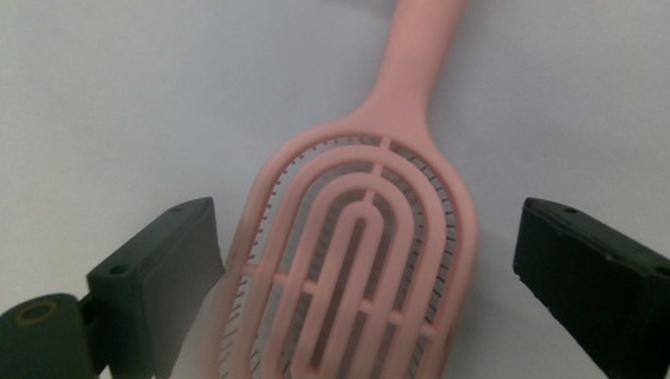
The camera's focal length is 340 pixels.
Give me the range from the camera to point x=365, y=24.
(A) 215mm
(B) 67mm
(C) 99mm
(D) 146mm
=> D
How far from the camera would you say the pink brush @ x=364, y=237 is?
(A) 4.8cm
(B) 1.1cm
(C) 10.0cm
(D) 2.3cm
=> C
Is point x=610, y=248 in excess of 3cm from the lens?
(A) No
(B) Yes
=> B
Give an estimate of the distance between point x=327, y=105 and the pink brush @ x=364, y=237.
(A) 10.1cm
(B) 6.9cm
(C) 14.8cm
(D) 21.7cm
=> B
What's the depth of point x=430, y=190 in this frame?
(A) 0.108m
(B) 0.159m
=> A
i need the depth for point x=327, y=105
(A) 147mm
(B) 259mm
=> A
